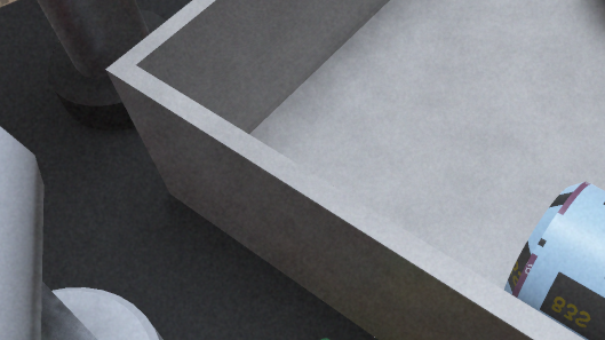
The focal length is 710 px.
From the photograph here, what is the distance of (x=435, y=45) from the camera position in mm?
533

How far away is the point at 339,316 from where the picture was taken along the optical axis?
419mm

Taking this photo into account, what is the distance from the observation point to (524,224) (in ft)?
1.419

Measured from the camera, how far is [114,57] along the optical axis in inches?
19.60

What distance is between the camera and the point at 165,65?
40.9 cm

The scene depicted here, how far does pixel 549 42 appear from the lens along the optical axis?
51.8 cm

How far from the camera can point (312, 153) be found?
48.8 centimetres

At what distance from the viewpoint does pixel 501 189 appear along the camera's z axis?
450mm
